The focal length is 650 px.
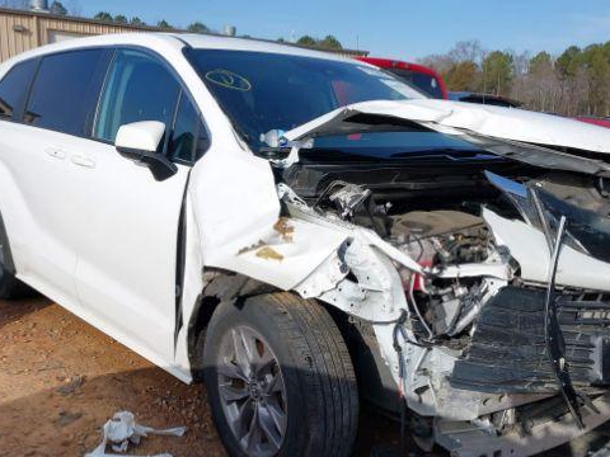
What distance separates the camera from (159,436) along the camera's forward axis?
322 cm

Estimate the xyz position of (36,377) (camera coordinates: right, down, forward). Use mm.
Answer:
(-1603, 893, 3900)

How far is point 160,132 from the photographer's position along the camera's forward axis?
304cm

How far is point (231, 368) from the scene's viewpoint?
283 cm

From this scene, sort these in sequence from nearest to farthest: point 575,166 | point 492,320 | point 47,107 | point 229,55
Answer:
point 492,320 < point 575,166 < point 229,55 < point 47,107

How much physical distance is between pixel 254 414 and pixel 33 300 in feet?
10.5

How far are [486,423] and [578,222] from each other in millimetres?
868

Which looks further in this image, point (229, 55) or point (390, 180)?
point (229, 55)

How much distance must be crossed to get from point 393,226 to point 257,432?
1.07 metres

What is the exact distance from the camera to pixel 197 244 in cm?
288

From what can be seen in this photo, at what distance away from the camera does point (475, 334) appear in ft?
7.20

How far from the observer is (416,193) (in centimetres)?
291

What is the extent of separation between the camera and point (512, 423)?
238 cm

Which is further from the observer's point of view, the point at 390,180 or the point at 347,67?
the point at 347,67

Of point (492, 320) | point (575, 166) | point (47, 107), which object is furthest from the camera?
point (47, 107)

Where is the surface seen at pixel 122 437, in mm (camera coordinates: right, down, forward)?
(-874, 1004, 3107)

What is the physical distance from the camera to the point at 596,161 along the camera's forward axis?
9.01ft

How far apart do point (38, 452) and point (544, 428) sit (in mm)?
2299

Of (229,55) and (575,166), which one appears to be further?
(229,55)

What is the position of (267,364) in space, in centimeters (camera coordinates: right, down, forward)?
(-15, 56, 266)

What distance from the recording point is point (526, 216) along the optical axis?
2.45 m

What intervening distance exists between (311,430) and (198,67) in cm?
184

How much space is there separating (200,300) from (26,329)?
94.7 inches
